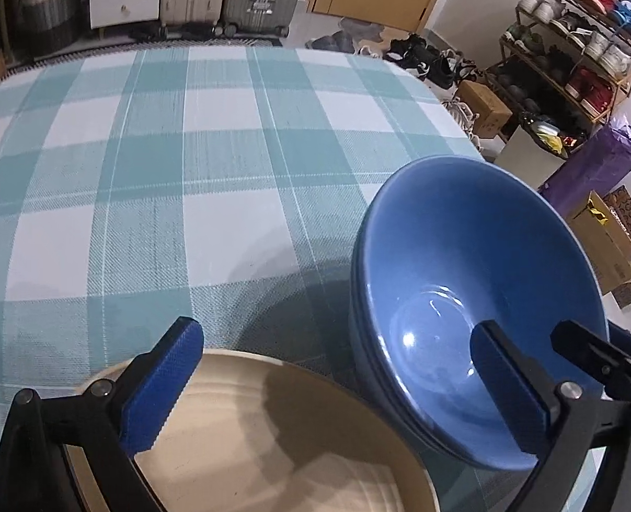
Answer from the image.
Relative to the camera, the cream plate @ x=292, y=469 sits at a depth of 16.6 cm.
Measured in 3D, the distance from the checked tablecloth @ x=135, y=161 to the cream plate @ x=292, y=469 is 28.4 cm.
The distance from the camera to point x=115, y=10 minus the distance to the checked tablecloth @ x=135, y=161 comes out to 80.9 cm.
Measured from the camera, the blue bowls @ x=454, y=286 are 23.4 cm away.
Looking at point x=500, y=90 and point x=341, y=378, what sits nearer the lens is point x=341, y=378.
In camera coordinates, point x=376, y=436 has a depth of 16.7 cm.
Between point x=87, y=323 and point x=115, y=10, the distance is 185.0 cm.
